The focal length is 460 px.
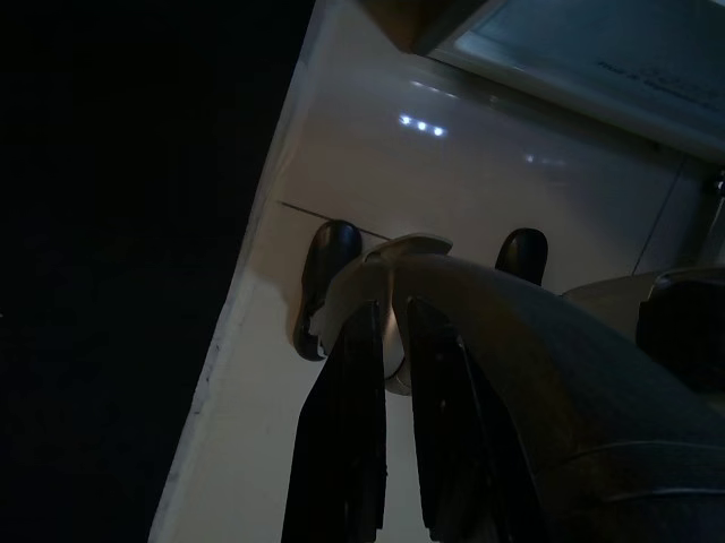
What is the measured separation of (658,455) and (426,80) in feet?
1.842

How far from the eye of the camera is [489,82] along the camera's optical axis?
597 millimetres

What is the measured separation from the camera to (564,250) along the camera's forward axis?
2.214 feet

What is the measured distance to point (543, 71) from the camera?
0.515 meters

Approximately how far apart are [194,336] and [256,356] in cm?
8.5

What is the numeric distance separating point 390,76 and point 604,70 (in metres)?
0.242

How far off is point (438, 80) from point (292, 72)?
18.4 cm

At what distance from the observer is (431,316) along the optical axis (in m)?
0.104

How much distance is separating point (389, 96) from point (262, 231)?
23.5 centimetres

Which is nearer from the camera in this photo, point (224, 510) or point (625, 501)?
point (625, 501)

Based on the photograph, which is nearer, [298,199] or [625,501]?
[625,501]

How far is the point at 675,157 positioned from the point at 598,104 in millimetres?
219

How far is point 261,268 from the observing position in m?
0.604

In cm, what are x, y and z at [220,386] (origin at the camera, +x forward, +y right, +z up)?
(62.8, -19.8, -15.8)

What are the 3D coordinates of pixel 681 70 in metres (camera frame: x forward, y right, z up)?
(0.447, 0.305, 0.193)

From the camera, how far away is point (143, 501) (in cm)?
63.8

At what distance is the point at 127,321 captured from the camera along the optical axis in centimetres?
58.4

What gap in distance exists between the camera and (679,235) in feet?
2.292

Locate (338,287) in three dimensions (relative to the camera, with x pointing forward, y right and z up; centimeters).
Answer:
(34.7, -2.1, -1.3)

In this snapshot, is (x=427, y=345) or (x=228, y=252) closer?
(x=427, y=345)

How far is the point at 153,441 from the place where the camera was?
2.047 ft
